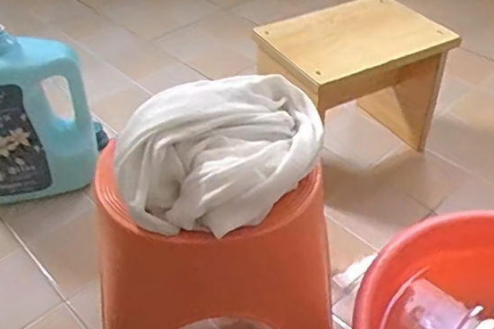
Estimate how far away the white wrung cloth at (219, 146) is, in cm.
62.2
